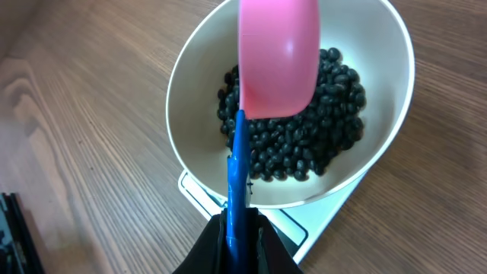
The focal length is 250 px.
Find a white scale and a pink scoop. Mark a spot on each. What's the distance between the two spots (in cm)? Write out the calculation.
White scale: pixel (300, 224), depth: about 21.0 cm
Pink scoop: pixel (278, 22), depth: about 10.6 cm
Difference in the image plane: about 12.9 cm
Depth difference = 21.0 - 10.6 = 10.4 cm
Straight-line distance = sqrt(difference in the image plane^2 + depth difference^2) = sqrt(12.9^2 + 10.4^2) = 16.6 cm
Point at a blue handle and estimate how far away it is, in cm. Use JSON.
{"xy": [239, 160], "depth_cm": 8.8}
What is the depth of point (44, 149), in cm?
45.4
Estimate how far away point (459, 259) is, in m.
0.178
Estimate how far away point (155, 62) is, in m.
0.375
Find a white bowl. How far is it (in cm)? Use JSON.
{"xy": [364, 30], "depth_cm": 17.0}
